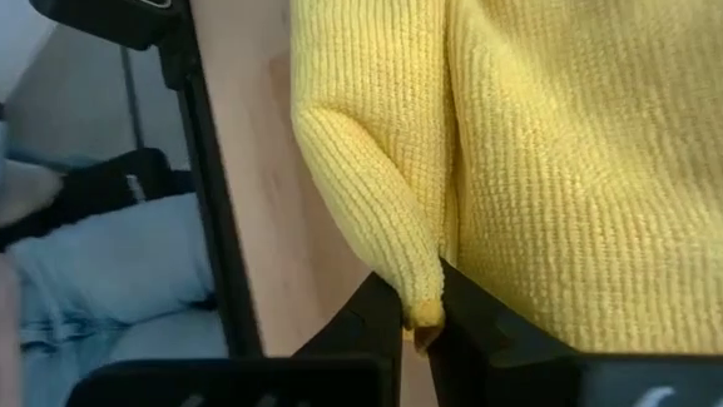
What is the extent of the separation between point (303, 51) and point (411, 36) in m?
0.031

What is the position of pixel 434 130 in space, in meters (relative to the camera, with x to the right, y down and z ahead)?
(0.020, -0.020, 0.113)

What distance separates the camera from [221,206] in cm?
17.4

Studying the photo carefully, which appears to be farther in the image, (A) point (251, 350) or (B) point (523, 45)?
(A) point (251, 350)

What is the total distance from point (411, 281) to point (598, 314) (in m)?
0.045

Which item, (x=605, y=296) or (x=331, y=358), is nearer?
(x=331, y=358)

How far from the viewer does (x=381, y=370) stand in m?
0.036

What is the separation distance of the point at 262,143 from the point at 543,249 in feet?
0.362

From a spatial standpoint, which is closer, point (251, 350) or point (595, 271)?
point (595, 271)

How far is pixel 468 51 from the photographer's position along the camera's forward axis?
11.2 cm

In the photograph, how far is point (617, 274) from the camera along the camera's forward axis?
0.091m

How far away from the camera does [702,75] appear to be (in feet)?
0.312

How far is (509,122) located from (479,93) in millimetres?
12

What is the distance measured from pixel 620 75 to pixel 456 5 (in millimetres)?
48

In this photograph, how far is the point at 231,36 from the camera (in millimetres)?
176

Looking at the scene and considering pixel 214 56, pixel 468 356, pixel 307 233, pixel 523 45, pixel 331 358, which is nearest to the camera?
pixel 331 358

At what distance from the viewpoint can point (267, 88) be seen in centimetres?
16.1

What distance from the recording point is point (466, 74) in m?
0.111

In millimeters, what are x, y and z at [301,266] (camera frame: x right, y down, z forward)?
(-21, 22, 145)

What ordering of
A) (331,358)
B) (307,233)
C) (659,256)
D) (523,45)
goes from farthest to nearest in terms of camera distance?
1. (307,233)
2. (523,45)
3. (659,256)
4. (331,358)

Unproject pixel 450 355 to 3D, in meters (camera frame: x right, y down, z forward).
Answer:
(0.016, 0.028, 0.074)

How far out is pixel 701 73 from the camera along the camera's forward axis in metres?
0.095

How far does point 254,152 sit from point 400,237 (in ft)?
0.302
